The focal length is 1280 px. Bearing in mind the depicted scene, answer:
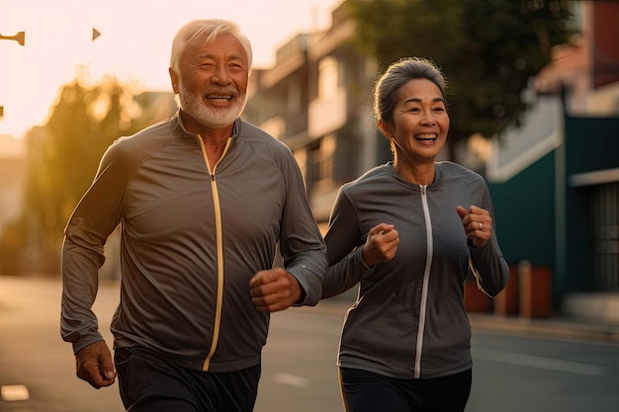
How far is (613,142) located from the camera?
28781 millimetres

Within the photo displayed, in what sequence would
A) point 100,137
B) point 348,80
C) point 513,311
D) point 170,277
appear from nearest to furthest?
point 170,277, point 513,311, point 348,80, point 100,137

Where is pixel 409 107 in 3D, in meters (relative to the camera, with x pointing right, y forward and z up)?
(0.38, 4.82, 0.37)

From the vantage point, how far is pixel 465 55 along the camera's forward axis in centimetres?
2972

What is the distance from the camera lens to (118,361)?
4.26 metres

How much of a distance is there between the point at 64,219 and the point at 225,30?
76.5 meters

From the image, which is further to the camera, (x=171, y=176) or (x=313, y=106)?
(x=313, y=106)

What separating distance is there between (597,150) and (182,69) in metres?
25.6

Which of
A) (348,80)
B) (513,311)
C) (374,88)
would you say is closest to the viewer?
(374,88)

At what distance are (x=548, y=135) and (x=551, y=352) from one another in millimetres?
20108

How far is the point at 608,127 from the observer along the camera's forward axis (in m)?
28.7

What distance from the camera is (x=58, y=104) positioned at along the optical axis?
71.8 metres

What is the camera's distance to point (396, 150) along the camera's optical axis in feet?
16.2

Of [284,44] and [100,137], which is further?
[100,137]

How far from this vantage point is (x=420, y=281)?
466 cm

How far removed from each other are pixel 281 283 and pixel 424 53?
25.2 metres

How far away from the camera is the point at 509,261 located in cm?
3212

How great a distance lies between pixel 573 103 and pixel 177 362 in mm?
32040

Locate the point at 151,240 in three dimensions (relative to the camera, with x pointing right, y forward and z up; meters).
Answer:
(-0.51, 4.16, -0.11)

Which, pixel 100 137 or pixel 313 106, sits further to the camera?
pixel 100 137

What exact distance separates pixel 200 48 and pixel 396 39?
2442 centimetres

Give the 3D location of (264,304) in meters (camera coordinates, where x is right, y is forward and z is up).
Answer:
(-0.13, 3.85, -0.30)

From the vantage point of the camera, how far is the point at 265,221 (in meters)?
4.18
